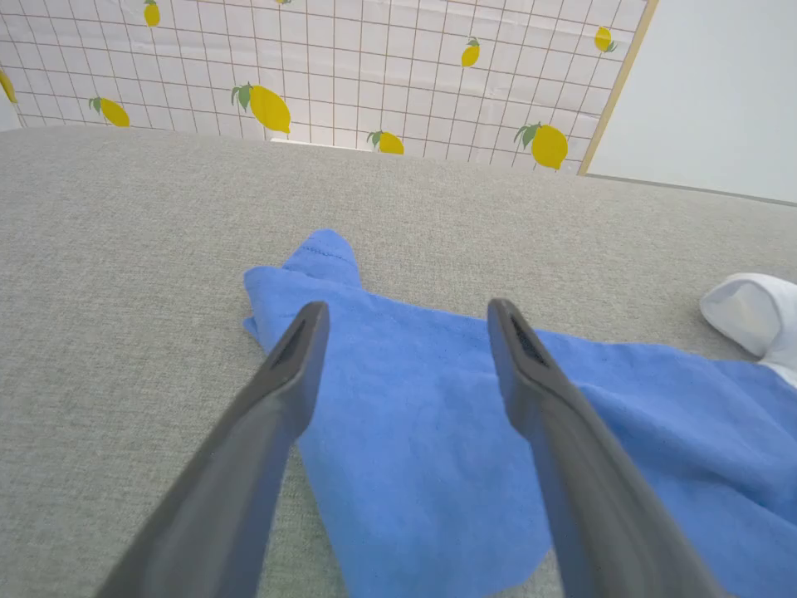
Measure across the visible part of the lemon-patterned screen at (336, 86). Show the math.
Real span ≈ 122.8 cm
Endpoints: (13, 86), (614, 86)
Apparent span = 614 − 13 = 601 px
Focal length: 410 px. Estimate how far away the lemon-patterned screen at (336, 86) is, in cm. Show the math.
Distance from the camera = focal length × real span / apparent span = 410 × 122.8 / 601 = 83.8 cm
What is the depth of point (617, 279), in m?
0.251
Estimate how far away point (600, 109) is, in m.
0.801
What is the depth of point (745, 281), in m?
0.206
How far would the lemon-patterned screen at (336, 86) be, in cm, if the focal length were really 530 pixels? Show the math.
Distance from the camera = focal length × real span / apparent span = 530 × 122.8 / 601 = 108.3 cm
